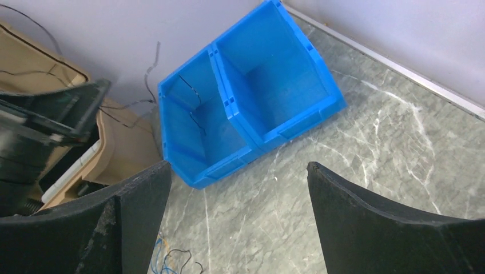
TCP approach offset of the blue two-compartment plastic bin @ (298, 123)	18.7 centimetres
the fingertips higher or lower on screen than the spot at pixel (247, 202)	higher
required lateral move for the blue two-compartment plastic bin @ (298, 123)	right
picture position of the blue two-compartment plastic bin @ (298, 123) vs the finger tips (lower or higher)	higher
